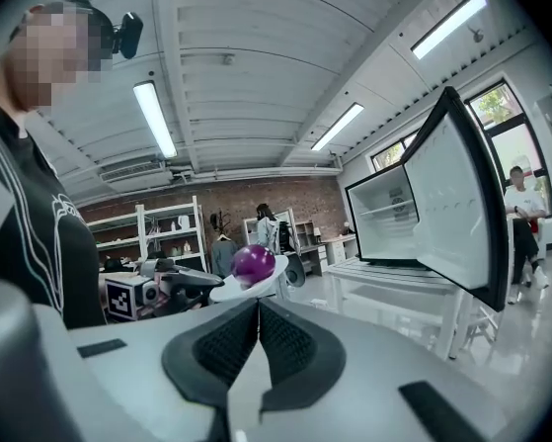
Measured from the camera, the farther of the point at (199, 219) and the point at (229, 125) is the point at (199, 219).
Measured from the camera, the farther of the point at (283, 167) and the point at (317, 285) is the point at (283, 167).
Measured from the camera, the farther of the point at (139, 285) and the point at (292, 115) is the point at (292, 115).
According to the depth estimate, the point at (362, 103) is 6.7 feet from the camera.
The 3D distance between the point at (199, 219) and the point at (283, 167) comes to 7.2 feet.
